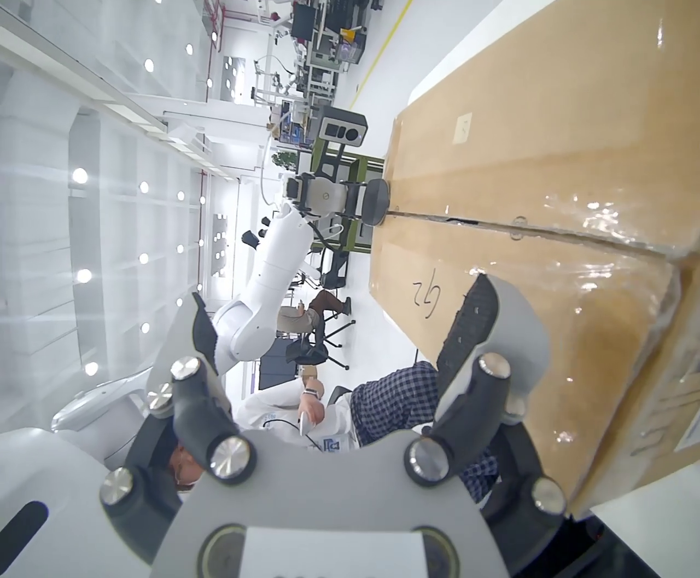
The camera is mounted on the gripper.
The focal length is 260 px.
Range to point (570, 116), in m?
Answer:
Roughly 0.109 metres
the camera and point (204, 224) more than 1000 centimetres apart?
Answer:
No
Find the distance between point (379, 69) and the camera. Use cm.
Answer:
Roughly 278.5 centimetres
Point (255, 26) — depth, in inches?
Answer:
Roughly 189.1 inches
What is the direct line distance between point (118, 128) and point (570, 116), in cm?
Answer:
Roughly 598.0 centimetres
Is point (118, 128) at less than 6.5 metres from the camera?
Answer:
Yes
